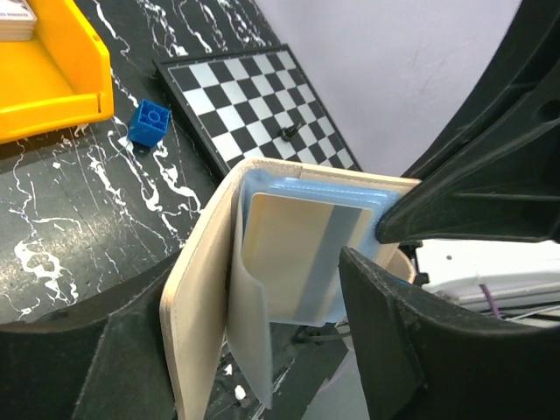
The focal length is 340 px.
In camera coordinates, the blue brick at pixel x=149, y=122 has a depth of 0.381 m.
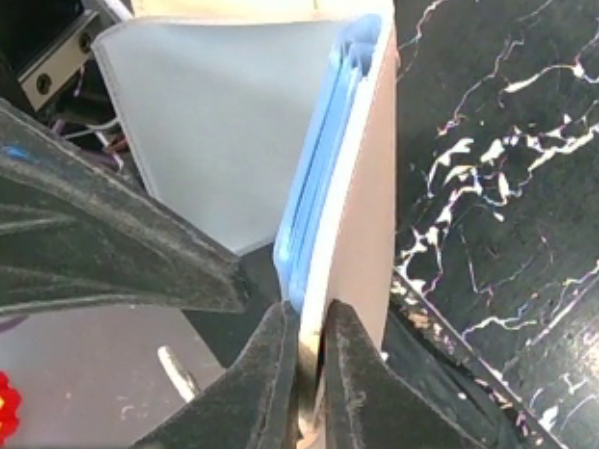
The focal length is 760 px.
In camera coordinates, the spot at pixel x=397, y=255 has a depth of 0.441 m.
